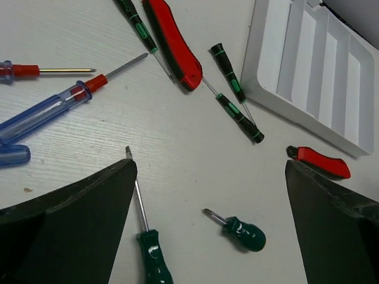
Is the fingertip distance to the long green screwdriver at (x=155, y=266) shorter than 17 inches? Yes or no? Yes.
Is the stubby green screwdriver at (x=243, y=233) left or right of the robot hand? Right!
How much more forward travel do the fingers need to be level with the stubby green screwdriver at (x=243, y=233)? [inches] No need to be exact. 2 inches along the approach axis.
